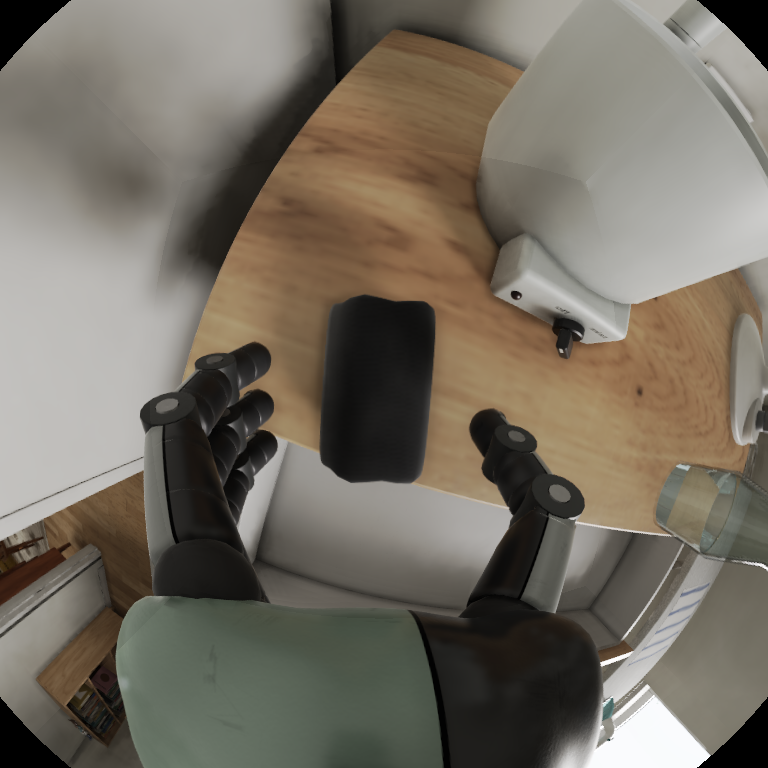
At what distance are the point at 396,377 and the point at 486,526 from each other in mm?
358

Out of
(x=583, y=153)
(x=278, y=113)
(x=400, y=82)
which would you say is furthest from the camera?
(x=278, y=113)

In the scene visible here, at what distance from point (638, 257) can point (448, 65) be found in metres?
0.282

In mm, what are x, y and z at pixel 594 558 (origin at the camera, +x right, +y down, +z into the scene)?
(405, 335, 404)

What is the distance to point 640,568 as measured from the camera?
1.150 ft

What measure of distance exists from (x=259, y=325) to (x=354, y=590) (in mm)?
403

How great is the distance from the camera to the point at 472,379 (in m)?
0.187

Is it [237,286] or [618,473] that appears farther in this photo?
[618,473]

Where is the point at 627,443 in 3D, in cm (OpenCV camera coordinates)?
(21.5, 5.3, 19.9)

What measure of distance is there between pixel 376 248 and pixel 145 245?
0.603 feet

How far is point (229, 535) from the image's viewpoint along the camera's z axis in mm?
43

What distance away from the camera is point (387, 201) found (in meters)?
0.178

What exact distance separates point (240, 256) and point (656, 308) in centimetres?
36.1

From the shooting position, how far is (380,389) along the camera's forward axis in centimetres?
12.9

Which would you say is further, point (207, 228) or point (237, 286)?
point (207, 228)

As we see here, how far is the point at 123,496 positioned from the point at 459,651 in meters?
1.832

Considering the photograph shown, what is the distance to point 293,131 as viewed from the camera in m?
0.274

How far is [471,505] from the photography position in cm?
37.9

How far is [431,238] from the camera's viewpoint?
181 mm

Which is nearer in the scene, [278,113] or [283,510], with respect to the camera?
[278,113]

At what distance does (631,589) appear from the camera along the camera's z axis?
0.343 meters

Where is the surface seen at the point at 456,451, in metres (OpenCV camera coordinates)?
(0.047, 0.044, 0.188)

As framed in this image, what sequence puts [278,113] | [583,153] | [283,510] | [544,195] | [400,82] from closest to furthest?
[583,153]
[544,195]
[400,82]
[278,113]
[283,510]
